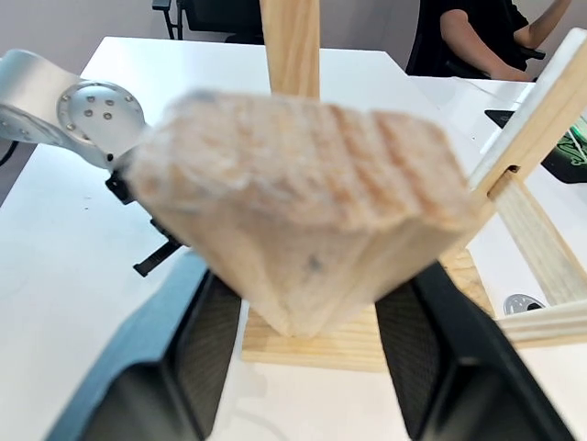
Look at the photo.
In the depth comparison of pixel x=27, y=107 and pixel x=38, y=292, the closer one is pixel x=27, y=107.
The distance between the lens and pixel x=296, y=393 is 0.214 m.
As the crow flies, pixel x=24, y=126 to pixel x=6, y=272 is 0.145 m.
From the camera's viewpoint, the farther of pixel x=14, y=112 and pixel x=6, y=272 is pixel x=6, y=272.
